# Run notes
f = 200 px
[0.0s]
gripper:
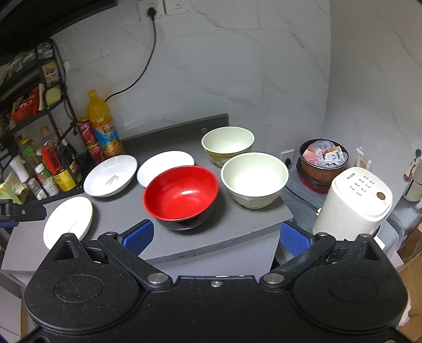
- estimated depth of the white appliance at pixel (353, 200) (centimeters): 40.3
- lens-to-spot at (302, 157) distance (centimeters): 73.1
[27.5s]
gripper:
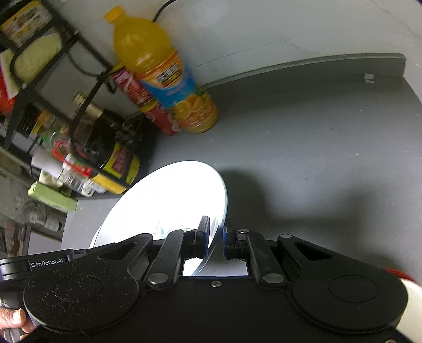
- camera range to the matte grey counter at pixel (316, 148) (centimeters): 25.7
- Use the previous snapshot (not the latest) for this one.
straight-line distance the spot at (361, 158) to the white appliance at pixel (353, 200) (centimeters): 27.3
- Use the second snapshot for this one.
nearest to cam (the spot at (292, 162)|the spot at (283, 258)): spot at (283, 258)
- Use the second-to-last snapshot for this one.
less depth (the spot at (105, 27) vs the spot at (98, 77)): spot at (105, 27)
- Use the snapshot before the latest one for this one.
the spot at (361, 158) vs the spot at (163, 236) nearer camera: spot at (163, 236)
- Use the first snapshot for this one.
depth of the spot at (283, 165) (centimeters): 42.1
